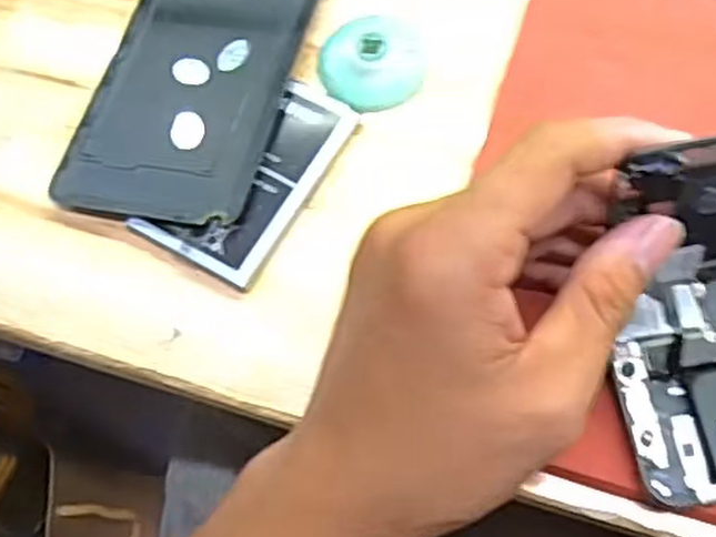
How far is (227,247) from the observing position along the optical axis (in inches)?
11.48

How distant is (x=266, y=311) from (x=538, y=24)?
151 millimetres

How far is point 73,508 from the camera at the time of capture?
28.35 inches

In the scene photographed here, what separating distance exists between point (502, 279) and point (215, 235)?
131 mm

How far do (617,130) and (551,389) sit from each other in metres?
0.069

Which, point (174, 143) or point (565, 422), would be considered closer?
point (565, 422)

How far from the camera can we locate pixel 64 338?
295mm

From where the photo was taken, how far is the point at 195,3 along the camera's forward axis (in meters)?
0.336

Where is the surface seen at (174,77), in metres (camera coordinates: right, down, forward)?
(-0.071, -0.075, 0.320)

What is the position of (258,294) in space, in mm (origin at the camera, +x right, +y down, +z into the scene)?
(-34, 9, 292)

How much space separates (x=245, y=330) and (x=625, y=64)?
0.570ft

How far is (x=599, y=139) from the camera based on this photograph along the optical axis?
0.660 feet

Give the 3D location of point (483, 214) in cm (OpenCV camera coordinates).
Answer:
(3.0, -1.3, 19.1)

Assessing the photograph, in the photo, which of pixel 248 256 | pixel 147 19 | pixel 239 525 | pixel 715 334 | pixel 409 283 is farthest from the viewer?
pixel 147 19

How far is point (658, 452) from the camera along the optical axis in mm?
244

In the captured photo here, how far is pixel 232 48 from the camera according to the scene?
12.66 inches

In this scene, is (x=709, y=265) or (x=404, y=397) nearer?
(x=404, y=397)

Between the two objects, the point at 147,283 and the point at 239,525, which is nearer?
the point at 239,525

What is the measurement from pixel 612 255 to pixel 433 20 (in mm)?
148

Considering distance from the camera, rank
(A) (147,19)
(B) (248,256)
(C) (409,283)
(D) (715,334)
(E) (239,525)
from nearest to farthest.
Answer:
(C) (409,283), (E) (239,525), (D) (715,334), (B) (248,256), (A) (147,19)

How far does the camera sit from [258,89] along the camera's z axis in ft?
1.022

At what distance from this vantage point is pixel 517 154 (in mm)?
198

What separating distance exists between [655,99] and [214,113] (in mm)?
168
